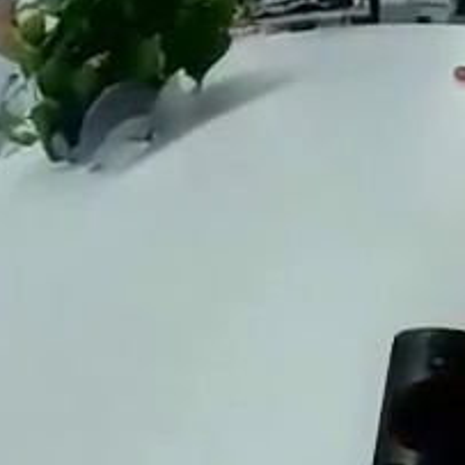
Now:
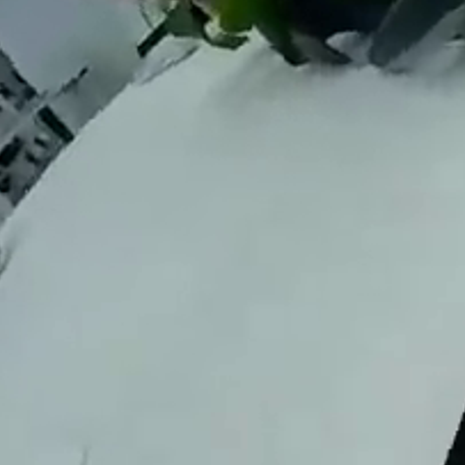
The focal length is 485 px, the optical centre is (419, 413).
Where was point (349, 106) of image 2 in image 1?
[59, 188]
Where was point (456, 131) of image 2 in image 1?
[86, 200]
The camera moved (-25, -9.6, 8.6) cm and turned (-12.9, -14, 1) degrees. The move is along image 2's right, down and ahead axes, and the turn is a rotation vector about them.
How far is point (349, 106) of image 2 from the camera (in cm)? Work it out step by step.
Same point in image 1: (59, 188)
Lens distortion: too large to triangulate
Estimated depth ≈ 31.2 cm
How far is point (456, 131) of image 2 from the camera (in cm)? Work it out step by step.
Same point in image 1: (86, 200)
Lens distortion: too large to triangulate
Estimated depth ≈ 26.4 cm
